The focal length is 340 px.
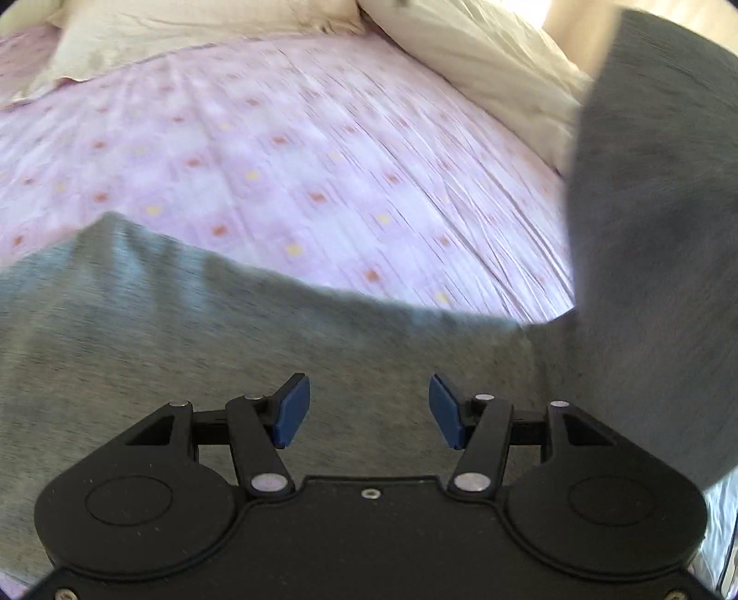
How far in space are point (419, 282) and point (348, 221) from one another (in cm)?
7.5

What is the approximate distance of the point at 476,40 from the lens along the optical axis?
475mm

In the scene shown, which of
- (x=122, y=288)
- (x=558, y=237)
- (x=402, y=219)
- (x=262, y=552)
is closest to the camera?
(x=262, y=552)

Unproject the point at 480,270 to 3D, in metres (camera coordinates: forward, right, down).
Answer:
(0.298, 0.097, -0.031)

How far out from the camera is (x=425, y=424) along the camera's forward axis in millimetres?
203

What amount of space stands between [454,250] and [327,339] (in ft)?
0.496

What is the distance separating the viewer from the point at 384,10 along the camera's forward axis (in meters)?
0.498

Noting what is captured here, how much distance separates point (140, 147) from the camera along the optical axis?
0.240m

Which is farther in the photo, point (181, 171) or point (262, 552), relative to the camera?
point (181, 171)

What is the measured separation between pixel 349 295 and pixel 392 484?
0.163 meters

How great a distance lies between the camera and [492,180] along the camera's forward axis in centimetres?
39.5

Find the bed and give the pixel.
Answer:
[323,153]

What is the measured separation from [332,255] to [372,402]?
0.364 ft

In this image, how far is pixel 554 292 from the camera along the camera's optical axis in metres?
0.323

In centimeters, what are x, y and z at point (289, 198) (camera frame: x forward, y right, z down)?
(26.4, -6.7, -8.6)

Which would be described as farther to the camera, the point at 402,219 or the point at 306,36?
the point at 306,36

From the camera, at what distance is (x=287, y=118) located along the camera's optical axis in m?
0.322

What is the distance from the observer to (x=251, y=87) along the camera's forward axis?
336mm
